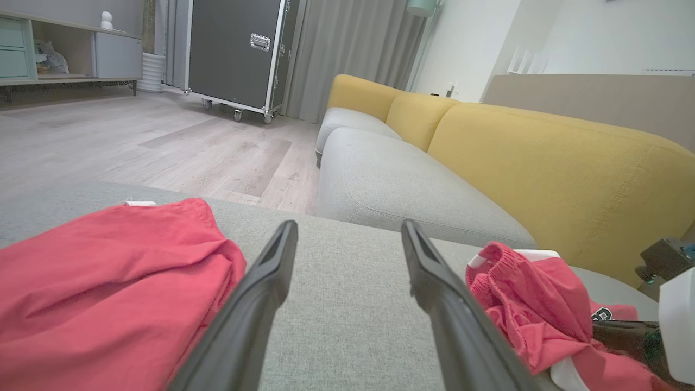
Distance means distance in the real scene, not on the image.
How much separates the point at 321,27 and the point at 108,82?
2.204 metres

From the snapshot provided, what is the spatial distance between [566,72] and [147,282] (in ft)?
6.679

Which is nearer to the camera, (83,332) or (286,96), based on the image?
(83,332)

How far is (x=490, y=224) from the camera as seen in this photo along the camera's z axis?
685 millimetres

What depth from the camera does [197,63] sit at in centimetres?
213.4

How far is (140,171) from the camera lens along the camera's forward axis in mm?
1127

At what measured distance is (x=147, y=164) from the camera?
3.959 ft

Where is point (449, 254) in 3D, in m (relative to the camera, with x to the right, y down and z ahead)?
(0.154, 0.071, 0.400)

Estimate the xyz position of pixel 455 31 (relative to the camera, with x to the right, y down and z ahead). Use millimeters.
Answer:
(943, -1547, 2277)

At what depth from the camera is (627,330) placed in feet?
0.779

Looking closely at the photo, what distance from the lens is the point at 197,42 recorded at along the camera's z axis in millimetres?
2069

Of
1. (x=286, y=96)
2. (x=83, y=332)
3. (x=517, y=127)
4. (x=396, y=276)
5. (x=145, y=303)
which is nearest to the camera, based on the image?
(x=83, y=332)

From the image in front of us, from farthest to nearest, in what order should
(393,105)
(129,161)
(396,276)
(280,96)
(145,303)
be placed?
1. (280,96)
2. (393,105)
3. (129,161)
4. (396,276)
5. (145,303)

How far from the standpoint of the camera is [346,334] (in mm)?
217

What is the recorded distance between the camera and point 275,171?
155.7 cm

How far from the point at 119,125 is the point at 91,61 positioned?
684 mm

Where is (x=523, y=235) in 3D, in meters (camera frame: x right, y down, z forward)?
(0.473, 0.075, 0.709)

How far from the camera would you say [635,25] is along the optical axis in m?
1.116

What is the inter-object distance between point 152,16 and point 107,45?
80.7cm

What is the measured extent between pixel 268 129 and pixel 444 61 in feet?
5.660

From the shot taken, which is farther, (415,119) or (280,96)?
(280,96)

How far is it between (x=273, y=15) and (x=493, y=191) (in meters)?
2.125

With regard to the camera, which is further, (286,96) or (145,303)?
(286,96)
